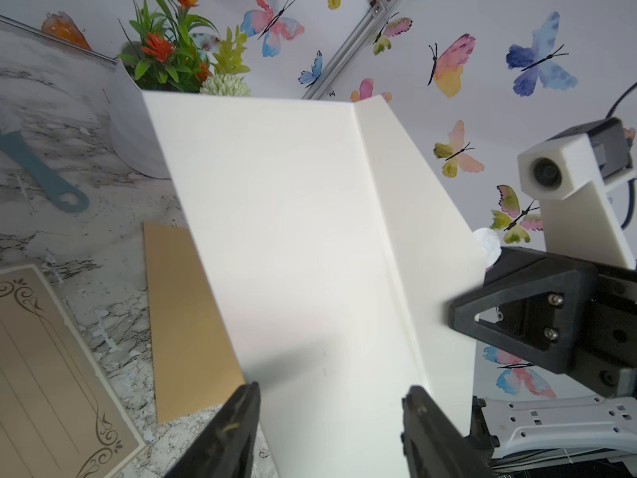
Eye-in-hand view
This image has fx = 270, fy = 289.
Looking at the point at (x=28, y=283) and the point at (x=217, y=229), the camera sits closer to the point at (x=217, y=229).
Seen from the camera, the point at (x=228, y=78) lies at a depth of 31.9 cm.
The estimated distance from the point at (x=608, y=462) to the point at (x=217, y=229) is 55.0 cm.
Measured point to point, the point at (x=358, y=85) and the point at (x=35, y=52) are 64.5 cm apart.
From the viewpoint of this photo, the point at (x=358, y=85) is 75.7 cm away.
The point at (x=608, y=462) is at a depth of 32.9 cm.
